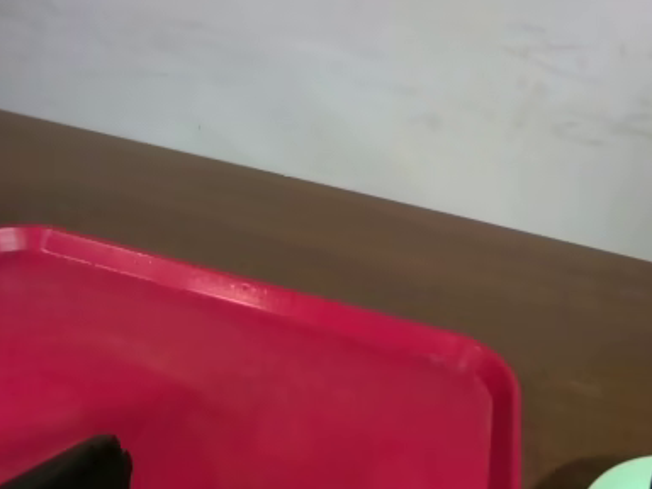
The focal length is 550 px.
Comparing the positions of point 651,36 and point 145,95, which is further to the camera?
point 145,95

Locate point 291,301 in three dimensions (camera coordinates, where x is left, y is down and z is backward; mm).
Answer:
(24, 42, -413)

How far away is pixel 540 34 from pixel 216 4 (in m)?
0.338

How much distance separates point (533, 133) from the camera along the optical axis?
561 millimetres

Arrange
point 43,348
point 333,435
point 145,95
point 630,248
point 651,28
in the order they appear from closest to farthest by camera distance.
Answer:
point 333,435 → point 43,348 → point 651,28 → point 630,248 → point 145,95

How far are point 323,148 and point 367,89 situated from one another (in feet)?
0.283

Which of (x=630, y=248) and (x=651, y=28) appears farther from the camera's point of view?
(x=630, y=248)

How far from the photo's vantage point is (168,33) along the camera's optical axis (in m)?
0.636

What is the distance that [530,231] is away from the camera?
23.89 inches

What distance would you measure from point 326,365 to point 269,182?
12.46 inches

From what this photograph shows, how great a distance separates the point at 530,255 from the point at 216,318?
330 mm

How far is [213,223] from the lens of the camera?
538 mm

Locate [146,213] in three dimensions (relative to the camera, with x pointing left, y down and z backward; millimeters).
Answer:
(166, -29, -540)

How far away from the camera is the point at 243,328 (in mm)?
395

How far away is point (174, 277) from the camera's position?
432mm

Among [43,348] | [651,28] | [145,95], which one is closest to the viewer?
[43,348]

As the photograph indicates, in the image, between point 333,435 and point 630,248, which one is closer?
point 333,435

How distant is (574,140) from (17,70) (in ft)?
2.153

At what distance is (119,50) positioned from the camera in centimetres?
66.2

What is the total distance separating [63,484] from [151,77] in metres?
0.647

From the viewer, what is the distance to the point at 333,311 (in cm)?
40.6

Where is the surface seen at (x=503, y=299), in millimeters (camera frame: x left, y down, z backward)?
(-158, 49, -473)

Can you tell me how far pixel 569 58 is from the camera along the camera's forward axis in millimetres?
521
